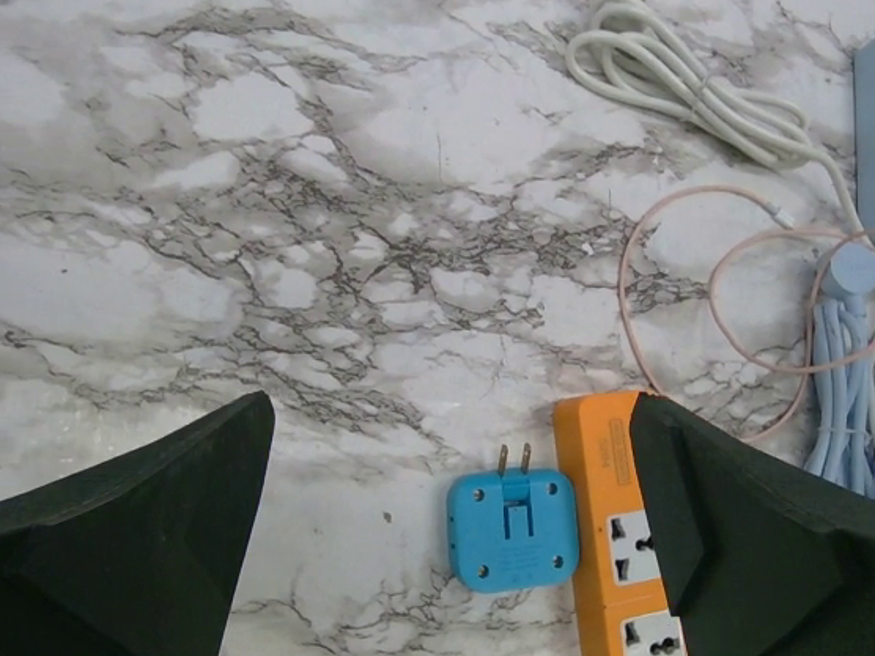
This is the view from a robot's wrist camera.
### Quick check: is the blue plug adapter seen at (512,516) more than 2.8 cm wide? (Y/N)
Y

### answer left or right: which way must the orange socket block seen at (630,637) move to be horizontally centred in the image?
left

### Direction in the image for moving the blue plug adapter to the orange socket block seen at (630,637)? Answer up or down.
down

